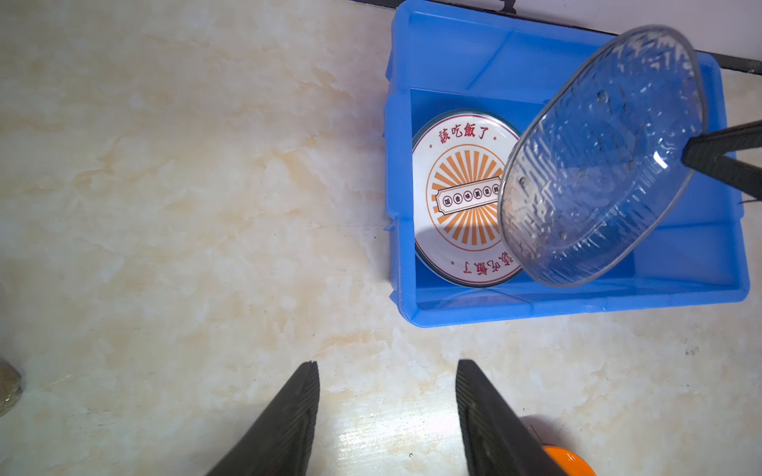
Along the camera's viewing axis, the orange-patterned dish located at column 464, row 144 is 303mm out.
The gripper, to aim squarely at the plastic bin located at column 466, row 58, must move in the image up.
To point right at the orange-patterned dish located at column 464, row 144, I need to shift 95mm to the right and 32mm up.
From the lens, the plastic bin is about 269mm away.
Seen from the wrist camera, the plastic bin is offset from the fingertips by 88mm to the right.
